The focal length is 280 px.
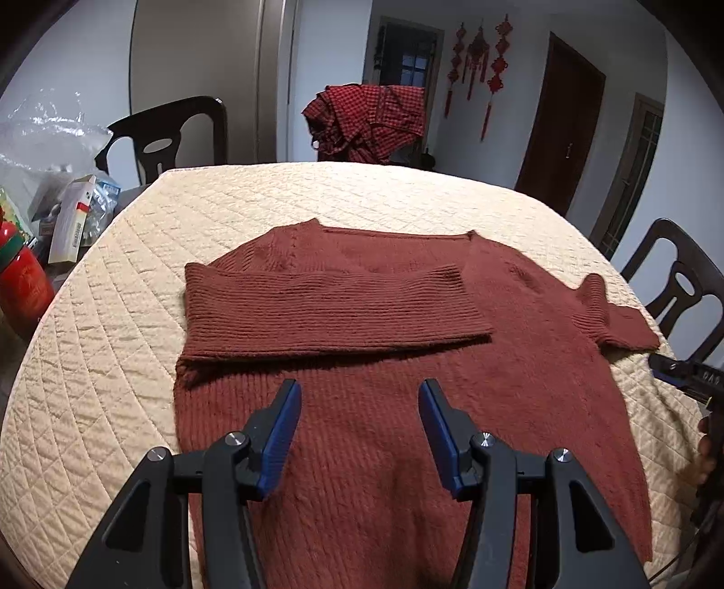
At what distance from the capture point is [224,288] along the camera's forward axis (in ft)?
0.642

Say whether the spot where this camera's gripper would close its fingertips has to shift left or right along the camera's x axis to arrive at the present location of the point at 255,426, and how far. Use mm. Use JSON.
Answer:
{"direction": "left", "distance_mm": 34}

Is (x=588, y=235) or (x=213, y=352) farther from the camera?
(x=588, y=235)

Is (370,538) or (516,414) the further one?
(516,414)

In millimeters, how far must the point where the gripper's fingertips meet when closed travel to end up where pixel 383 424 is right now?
34

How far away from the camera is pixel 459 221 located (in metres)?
0.356

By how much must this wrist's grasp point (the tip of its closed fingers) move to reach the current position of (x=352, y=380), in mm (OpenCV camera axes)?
(-3, 9, 29)

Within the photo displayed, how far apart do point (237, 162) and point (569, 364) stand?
108.2cm

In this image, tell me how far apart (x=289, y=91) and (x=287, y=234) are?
1.290 metres

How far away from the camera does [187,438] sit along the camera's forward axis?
0.380ft

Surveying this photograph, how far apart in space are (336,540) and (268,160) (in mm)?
1071

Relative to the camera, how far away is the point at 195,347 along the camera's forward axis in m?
0.148

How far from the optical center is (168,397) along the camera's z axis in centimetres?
13.8

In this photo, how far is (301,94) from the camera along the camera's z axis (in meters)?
1.292

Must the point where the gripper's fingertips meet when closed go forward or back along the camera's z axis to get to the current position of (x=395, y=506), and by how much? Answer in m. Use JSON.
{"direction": "back", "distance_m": 0.024}

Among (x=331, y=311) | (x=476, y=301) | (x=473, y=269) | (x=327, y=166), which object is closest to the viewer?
(x=331, y=311)

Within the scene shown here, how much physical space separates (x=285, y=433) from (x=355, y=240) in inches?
8.56

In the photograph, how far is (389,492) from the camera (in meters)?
0.112

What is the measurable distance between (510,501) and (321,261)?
0.221 meters

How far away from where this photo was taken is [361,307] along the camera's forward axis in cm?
20.3

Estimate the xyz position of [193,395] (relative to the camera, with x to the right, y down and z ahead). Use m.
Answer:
(-0.095, 0.052, 0.135)

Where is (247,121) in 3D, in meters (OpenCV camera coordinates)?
(-0.388, -0.653, 0.764)

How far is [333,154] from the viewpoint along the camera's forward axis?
91.6 centimetres

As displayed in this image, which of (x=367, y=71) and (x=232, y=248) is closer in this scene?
(x=232, y=248)

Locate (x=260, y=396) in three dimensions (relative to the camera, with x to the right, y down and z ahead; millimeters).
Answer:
(-54, 50, 143)

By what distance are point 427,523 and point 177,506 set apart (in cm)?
11.0

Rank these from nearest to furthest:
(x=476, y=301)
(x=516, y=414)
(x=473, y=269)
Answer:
(x=516, y=414), (x=476, y=301), (x=473, y=269)
